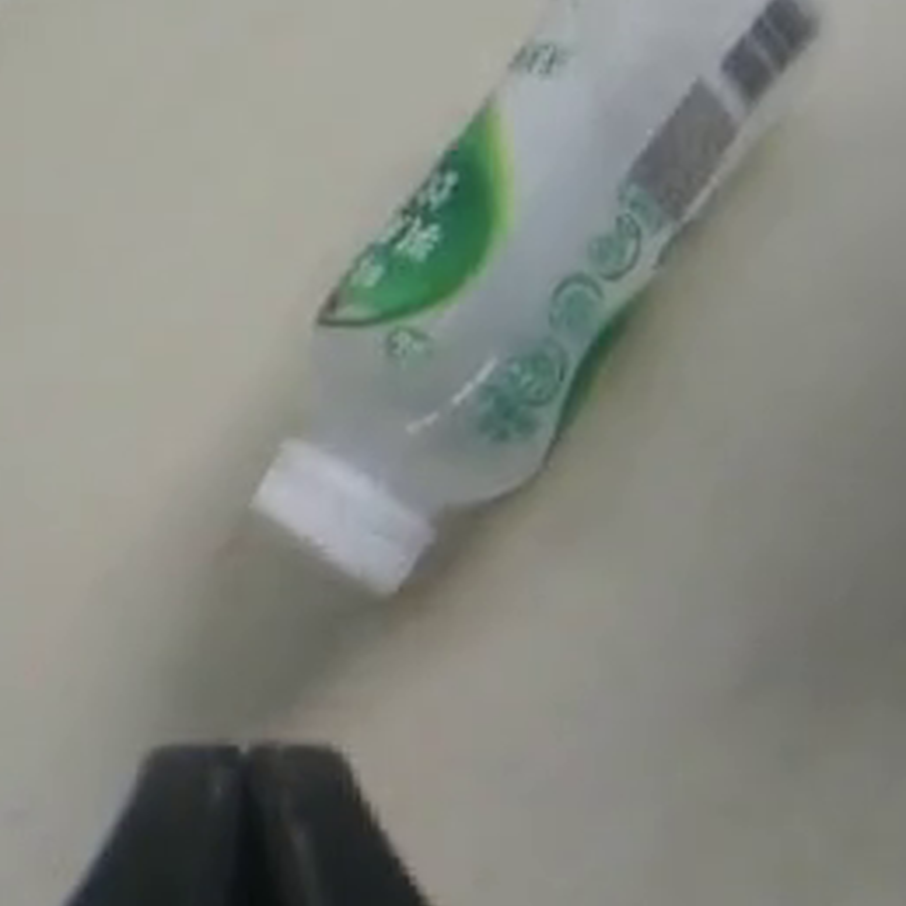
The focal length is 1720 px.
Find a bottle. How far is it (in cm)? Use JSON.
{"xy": [470, 327], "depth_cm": 37.8}
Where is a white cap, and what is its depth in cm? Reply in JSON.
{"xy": [313, 491], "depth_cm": 38.6}
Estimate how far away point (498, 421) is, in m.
0.379
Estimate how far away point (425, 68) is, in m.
0.491
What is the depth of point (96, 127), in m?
0.536
